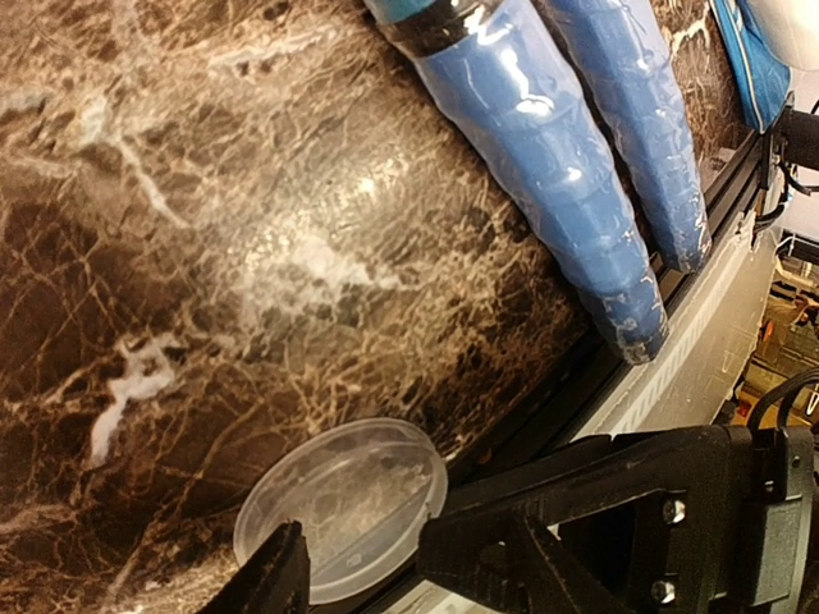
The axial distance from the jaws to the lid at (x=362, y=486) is 2 cm.
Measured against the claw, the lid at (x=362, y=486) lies left.
